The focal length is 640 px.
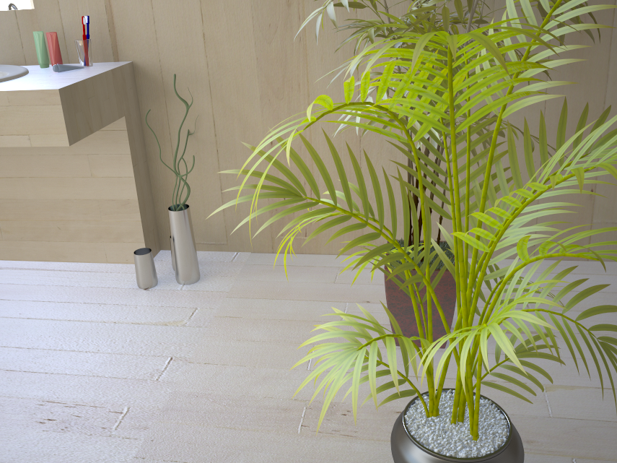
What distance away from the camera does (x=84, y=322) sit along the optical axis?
2129mm

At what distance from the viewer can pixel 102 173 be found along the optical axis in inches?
94.0

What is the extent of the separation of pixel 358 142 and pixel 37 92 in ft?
3.59

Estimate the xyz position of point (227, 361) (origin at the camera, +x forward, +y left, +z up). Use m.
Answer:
(1.88, 0.24, -0.38)

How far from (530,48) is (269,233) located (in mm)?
1630

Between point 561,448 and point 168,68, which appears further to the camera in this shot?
point 168,68

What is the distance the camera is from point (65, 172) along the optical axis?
2414 mm

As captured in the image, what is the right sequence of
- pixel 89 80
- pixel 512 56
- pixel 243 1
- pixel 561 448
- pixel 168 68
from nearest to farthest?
pixel 512 56, pixel 561 448, pixel 89 80, pixel 243 1, pixel 168 68

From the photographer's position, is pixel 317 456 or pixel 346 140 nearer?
pixel 317 456

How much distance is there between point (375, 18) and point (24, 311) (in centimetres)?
158

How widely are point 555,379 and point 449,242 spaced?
66 cm

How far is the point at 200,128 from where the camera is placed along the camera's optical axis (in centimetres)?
239

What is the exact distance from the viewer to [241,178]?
2449 millimetres

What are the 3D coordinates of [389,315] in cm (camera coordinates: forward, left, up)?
(134, -17, -17)

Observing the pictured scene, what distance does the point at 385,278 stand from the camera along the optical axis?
1799mm

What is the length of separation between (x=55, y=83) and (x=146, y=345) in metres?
0.87

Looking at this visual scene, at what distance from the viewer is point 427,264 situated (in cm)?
113

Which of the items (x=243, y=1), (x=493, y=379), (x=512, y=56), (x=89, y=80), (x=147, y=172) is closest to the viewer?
(x=512, y=56)

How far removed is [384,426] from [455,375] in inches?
11.3

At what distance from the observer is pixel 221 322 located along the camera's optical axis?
82.1 inches

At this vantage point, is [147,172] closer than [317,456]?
No

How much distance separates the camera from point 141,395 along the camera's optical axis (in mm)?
1755

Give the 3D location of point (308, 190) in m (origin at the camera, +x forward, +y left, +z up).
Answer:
(2.42, 0.00, 0.16)
